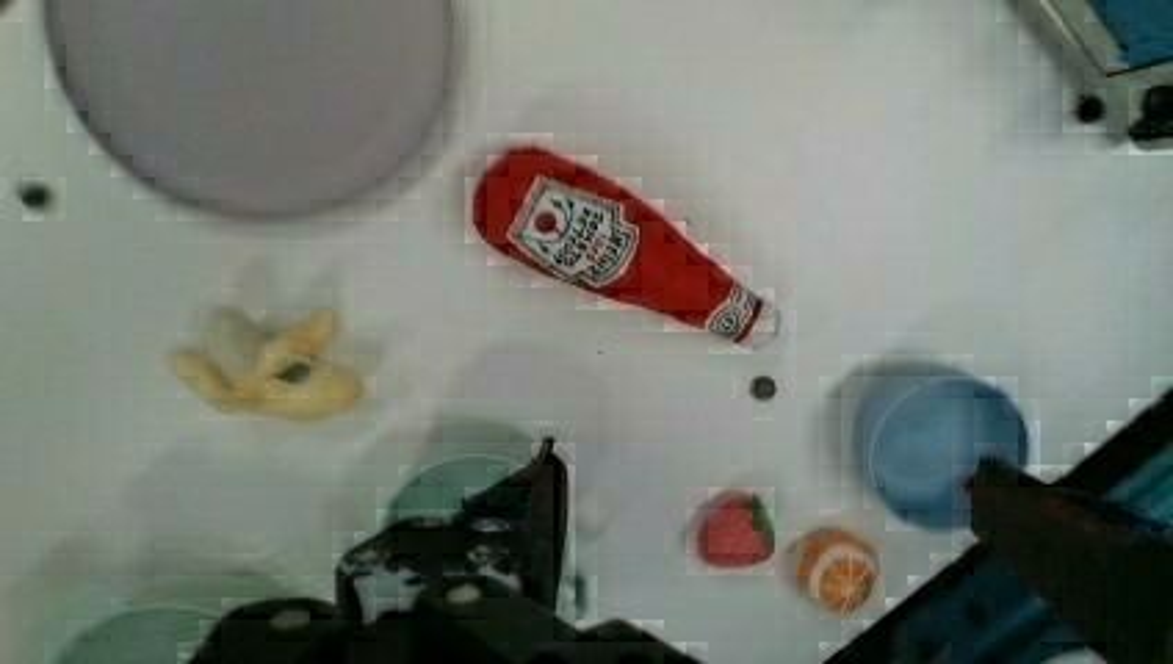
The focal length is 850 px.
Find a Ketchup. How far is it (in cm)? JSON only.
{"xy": [560, 217], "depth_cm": 53.7}
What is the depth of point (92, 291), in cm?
54.0
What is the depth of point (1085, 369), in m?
0.580
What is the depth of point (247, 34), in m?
0.513
